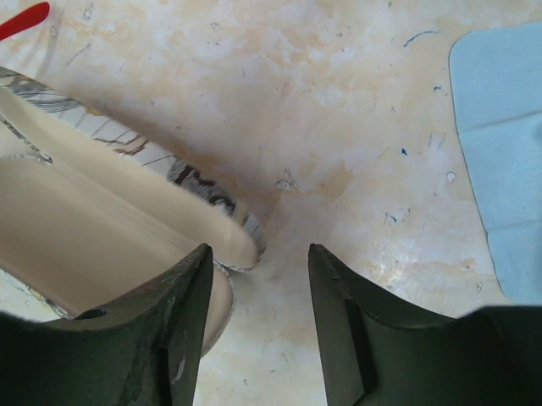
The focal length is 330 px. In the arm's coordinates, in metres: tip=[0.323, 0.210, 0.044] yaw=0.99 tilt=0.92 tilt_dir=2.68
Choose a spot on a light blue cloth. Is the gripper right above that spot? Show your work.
Light blue cloth: at (495, 63)
Spot straight below the gripper: (262, 250)
Error right in the picture ~ 0.111 m
Error up in the picture ~ 0.091 m
Picture right, in the arm's axes = (cos(yaw), sin(yaw)) = (cos(0.99), sin(0.99)) = (0.549, 0.836)
Picture up, in the arm's axes = (-sin(yaw), cos(yaw)) = (-0.836, 0.549)
Move = error right * picture right + error up * picture up = 0.111 * (0.549, 0.836) + 0.091 * (-0.836, 0.549) = (-0.015, 0.143) m
New position = tip + move = (0.323, 0.210) + (-0.015, 0.143) = (0.308, 0.353) m
Distance to move = sqrt((-0.015)**2 + 0.143**2) = 0.144 m
Lined up (within 0.02 m)? 0.144 >= 0.02, so no
